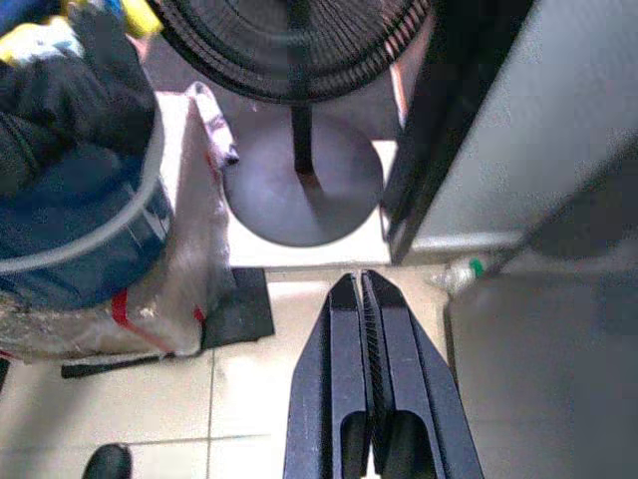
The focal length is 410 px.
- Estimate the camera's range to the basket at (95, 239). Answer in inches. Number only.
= 14.9
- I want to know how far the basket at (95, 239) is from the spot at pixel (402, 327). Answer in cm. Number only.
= 37.3
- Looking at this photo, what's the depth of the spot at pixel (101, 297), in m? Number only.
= 0.467
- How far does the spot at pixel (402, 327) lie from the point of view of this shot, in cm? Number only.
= 8.4
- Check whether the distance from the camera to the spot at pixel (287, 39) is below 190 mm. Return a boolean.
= False
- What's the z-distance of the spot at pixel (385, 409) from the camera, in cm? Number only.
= 7.0
